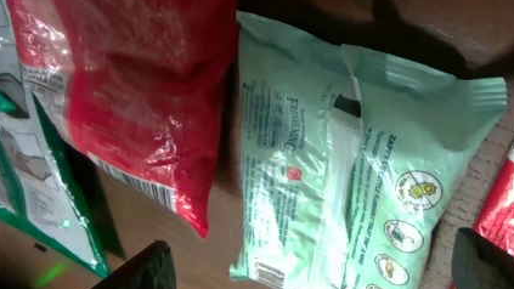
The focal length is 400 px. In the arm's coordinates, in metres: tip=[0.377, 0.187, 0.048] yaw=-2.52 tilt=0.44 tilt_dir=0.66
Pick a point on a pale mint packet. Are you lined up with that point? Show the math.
Pale mint packet: pixel (365, 126)
Going straight down, the gripper lands at: (355, 187)
Error right in the picture ≈ 0.002 m
Error up in the picture ≈ 0.023 m
Picture right, in the arm's axes = (cos(yaw), sin(yaw)) = (cos(-2.52), sin(-2.52)) = (-0.813, -0.582)
Picture up, in the arm's axes = (-sin(yaw), cos(yaw)) = (0.582, -0.813)
Move = error right × picture right + error up × picture up = 0.002 × (-0.813, -0.582) + 0.023 × (0.582, -0.813) = (0.012, -0.020) m
Target = tip + move = (0.377, 0.187) + (0.012, -0.020) = (0.389, 0.167) m
Distance to move = √(0.012² + (-0.020)²) = 0.023 m
Lined up (within 0.02 m)? 0.023 ≥ 0.02, so no
